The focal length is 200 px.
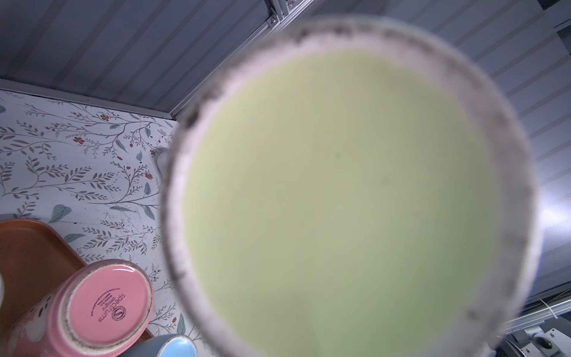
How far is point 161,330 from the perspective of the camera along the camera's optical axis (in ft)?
1.07

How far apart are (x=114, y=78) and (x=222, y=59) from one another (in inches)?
10.87

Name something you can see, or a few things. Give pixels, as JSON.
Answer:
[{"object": "mug", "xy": [340, 201]}]

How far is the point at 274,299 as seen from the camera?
4.43 inches

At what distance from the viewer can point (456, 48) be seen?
0.51m

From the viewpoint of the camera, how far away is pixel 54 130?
13.45 inches

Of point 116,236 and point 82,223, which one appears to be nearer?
point 82,223

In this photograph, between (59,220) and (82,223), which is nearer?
(59,220)

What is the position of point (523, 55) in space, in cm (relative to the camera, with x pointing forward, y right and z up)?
(47.7, 56.6, 27.5)

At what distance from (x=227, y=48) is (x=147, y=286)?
22.84 inches

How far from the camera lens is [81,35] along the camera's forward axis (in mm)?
348

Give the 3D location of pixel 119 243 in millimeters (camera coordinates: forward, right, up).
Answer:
(339, -282, -102)

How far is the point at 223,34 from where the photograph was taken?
526 mm

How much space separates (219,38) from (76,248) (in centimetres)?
51.7

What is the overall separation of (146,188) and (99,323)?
0.30m

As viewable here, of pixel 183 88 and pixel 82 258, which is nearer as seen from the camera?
pixel 82 258

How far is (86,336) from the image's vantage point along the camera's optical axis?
17.2cm

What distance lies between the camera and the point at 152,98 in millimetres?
576
